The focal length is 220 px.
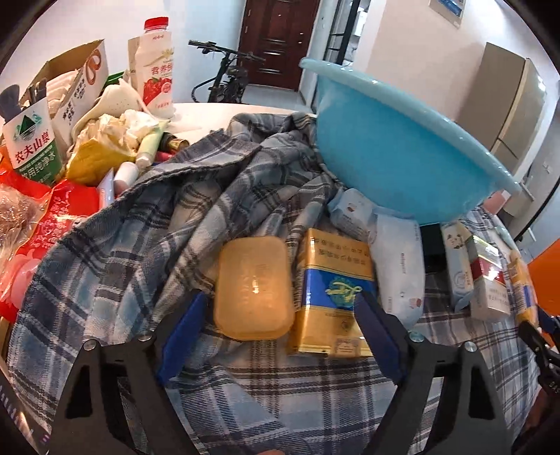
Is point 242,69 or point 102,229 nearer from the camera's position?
point 102,229

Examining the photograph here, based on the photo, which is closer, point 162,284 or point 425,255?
point 162,284

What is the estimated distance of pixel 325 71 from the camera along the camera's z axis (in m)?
0.13

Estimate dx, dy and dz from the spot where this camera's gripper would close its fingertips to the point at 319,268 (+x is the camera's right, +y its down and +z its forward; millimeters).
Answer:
(25, -13, 1)

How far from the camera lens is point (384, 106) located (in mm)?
120

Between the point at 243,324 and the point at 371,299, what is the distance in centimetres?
6.4

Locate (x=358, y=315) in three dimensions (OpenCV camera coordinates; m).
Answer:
(0.041, 0.042, 0.101)

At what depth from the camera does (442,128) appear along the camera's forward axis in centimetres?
8.9

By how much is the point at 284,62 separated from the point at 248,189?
3952mm

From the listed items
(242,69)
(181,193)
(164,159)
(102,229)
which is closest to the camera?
(102,229)

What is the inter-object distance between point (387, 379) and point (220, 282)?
0.13 metres

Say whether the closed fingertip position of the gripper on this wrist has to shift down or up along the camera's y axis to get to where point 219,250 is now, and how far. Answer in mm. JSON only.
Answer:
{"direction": "up", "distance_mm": 25}

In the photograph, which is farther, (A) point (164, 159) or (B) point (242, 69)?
(B) point (242, 69)

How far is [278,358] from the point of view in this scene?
0.366ft

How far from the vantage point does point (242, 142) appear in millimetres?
177

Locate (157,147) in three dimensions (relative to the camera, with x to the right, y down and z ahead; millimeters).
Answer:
(-140, -100, 205)

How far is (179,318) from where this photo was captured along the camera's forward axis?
79 mm

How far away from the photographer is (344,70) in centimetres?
11.5

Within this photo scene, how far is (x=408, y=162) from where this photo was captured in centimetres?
13.9

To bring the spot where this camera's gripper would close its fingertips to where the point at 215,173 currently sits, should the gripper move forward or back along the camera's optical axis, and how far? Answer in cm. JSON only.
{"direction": "forward", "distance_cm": 2.0}

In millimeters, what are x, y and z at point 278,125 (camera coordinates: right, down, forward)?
(-1, -146, 263)

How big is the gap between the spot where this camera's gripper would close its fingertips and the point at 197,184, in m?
0.09

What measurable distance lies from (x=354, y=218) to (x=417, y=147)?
0.08 meters

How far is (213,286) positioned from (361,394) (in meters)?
0.12

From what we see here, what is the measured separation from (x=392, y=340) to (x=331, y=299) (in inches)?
2.14

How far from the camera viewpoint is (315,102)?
2555 mm

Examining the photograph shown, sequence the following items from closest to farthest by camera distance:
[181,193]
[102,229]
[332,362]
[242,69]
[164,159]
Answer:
[102,229] < [332,362] < [181,193] < [164,159] < [242,69]
